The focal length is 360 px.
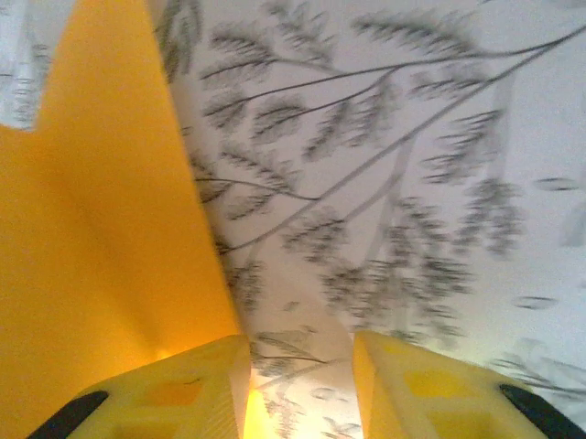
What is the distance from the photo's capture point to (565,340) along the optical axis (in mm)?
70

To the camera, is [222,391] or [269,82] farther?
[269,82]

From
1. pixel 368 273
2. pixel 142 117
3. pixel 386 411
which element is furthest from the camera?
pixel 142 117

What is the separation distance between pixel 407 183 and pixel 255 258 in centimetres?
4.9

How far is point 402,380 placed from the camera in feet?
0.219

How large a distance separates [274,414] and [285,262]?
5.3 centimetres

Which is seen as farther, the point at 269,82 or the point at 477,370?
the point at 269,82

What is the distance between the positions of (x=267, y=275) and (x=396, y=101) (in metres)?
0.058

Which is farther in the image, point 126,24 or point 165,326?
point 165,326

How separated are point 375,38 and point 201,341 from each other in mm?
105

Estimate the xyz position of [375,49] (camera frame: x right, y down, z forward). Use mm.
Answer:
(17, -36, 76)

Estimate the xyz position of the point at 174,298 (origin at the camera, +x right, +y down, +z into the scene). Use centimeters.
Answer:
(-4.2, 2.7, 12.3)

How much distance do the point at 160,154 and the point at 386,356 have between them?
8.6cm

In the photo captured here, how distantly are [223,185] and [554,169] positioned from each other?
79 millimetres

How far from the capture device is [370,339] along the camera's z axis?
0.274 feet

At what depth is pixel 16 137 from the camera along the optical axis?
124mm

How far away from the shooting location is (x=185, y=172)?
109 millimetres

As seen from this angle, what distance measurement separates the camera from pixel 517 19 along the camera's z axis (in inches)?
2.49

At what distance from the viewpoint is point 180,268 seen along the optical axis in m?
0.119

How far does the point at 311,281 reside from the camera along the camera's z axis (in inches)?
3.81

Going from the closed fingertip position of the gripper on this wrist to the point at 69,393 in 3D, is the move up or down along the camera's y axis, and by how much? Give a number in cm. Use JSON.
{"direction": "down", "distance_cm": 1.8}

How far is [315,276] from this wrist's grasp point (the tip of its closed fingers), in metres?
0.020

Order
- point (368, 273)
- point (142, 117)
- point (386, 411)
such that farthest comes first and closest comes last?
point (142, 117) > point (368, 273) > point (386, 411)

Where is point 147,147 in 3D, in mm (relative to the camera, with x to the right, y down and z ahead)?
(-47, -23, 112)

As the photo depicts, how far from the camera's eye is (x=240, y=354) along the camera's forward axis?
0.082 meters

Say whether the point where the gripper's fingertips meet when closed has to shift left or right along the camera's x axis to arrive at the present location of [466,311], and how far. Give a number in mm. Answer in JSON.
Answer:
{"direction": "right", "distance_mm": 36}

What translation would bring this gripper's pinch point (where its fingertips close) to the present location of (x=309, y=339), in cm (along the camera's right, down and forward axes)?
(0.2, 0.0, 0.8)
